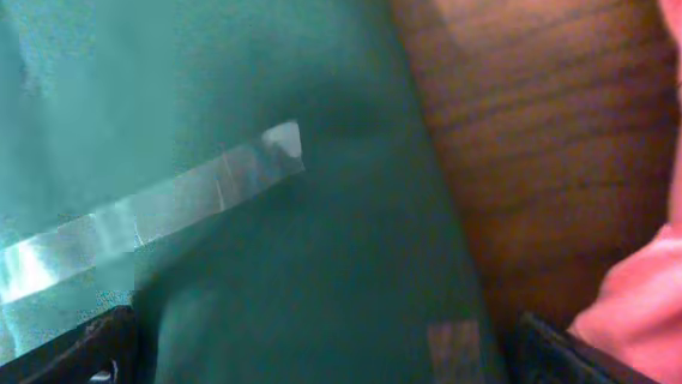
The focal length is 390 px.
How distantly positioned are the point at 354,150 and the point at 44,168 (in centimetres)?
8.8

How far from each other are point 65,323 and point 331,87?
9.4 centimetres

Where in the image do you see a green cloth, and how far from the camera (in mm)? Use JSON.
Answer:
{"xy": [243, 127], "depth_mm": 97}

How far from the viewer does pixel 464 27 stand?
104mm

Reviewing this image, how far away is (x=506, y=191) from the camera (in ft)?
0.33

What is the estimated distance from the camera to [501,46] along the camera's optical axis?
0.332 ft

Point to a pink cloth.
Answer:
(662, 271)

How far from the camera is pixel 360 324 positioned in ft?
0.29

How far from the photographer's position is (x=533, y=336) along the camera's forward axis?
0.09m

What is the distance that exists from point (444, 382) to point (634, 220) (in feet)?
0.19

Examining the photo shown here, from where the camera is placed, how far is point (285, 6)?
0.10 m

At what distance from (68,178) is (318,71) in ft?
0.25

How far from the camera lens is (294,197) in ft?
0.31

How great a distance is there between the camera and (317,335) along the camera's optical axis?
89 mm

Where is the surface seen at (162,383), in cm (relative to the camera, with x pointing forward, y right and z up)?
(9.2, -4.4, -4.7)

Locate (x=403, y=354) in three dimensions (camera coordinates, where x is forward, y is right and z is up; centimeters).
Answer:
(8.7, 1.4, -3.6)
